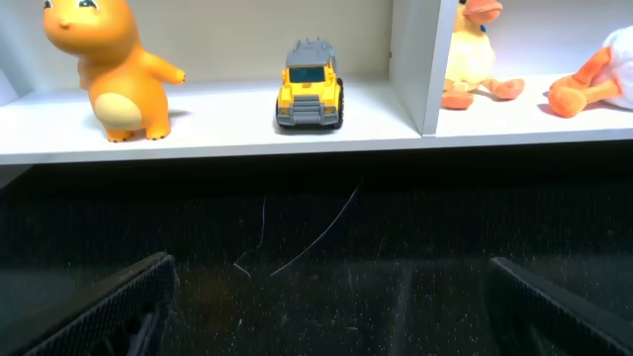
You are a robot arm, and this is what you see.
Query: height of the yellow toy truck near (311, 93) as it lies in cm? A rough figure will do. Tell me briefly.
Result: The yellow toy truck near (311, 93) stands 7 centimetres high.
